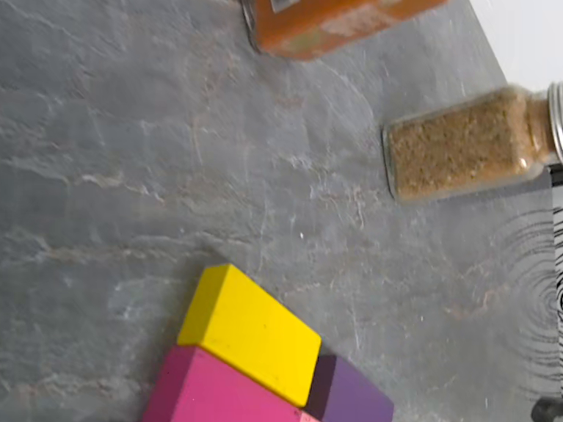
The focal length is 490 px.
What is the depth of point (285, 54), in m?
0.224
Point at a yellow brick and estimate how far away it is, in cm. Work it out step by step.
Location: (239, 325)
Edges: (238, 369), (274, 299)
Apparent size = √((274 − 238)² + (369 − 299)²) = 79 px
True size ≈ 2.9 cm
Depth = focal length × true size ÷ apparent size = 490 × 2.9 ÷ 79 = 18.0 cm
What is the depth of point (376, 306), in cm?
29.3
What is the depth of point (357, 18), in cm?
19.9
